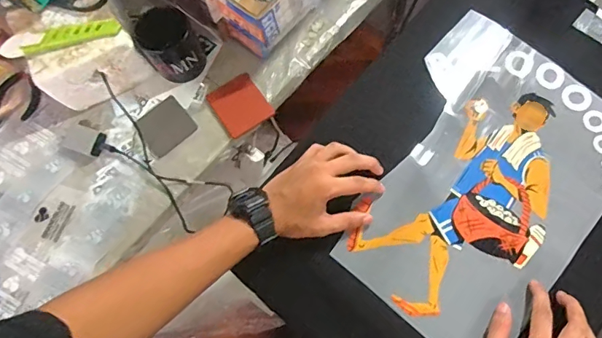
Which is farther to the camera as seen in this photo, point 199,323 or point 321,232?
point 199,323

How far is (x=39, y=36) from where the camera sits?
2.192 ft

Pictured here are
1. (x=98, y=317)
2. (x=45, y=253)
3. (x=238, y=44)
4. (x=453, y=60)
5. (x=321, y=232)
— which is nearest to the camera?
(x=98, y=317)

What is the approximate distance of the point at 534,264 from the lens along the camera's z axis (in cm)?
50.7

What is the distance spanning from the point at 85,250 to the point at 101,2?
36.7cm

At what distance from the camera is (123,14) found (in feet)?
2.232

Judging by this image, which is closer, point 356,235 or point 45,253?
point 356,235

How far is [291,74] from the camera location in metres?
0.751

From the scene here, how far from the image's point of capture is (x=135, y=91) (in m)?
0.775

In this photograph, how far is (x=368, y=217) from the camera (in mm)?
529

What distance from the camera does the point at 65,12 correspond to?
0.694 meters

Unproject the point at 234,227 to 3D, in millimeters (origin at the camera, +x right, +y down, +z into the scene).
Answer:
(-68, 60, 480)

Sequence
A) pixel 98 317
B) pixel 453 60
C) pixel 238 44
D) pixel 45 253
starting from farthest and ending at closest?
1. pixel 238 44
2. pixel 45 253
3. pixel 453 60
4. pixel 98 317

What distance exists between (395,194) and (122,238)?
41.2 centimetres

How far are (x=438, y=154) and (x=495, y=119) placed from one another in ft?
0.294

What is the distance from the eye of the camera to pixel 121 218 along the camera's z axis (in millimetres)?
703

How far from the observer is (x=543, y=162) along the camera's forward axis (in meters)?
0.531

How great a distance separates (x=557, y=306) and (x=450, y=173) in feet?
0.623

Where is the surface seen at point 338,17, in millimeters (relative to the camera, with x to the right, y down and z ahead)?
(68, -272, 787)

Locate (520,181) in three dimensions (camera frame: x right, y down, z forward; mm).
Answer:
(272, 16, 535)

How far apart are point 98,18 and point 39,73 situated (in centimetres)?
11.2

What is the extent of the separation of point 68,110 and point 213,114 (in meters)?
0.228

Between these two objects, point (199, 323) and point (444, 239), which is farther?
point (199, 323)
